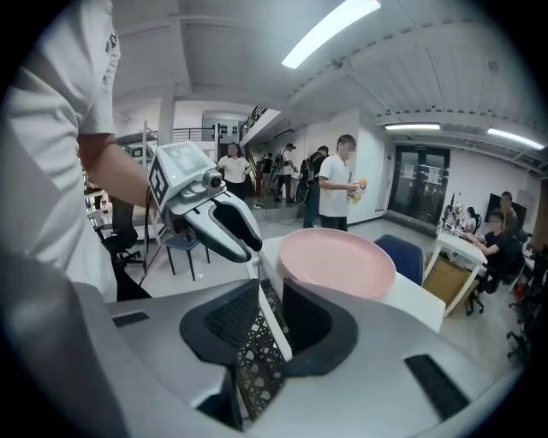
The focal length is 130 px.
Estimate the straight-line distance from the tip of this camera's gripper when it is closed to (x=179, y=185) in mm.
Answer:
151

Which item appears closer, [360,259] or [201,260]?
[360,259]

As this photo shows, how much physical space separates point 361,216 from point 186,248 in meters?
3.856

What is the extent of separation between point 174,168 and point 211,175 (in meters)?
0.054

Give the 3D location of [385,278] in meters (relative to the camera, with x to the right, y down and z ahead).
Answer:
(0.217, 0.120, 0.192)

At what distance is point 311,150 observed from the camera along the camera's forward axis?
3567mm

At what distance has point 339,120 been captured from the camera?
2.518 m

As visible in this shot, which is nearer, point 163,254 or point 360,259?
point 360,259

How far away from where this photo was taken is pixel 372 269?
9.18 inches

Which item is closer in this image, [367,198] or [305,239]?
[305,239]

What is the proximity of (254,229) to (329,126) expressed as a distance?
12.691 ft

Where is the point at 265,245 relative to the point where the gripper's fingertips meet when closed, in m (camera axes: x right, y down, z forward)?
(-0.021, 0.024, 0.244)

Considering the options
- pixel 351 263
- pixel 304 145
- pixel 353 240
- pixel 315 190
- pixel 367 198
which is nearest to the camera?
pixel 351 263

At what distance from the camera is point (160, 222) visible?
6.986 feet

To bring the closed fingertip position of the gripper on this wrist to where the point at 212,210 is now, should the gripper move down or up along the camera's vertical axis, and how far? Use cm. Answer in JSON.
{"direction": "up", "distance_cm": 6.4}

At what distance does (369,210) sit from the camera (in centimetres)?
324.1

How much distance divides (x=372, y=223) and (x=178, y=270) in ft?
14.884

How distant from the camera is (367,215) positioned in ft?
10.705

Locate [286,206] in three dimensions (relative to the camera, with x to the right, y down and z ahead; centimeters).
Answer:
(30.9, -29.4, 345.4)

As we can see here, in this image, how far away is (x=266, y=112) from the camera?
10.653 feet

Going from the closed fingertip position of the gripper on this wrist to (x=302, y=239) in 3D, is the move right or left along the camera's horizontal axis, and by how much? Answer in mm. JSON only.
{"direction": "right", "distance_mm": 80}

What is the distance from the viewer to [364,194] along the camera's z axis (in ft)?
9.429

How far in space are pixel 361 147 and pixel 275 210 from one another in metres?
2.543

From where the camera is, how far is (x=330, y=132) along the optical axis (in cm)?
284.8

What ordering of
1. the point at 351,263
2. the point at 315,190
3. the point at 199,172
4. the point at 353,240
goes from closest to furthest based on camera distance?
the point at 199,172, the point at 351,263, the point at 353,240, the point at 315,190

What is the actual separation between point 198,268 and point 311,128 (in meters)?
4.448

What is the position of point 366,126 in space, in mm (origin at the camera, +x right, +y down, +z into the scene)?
(2103, -2113, 2226)
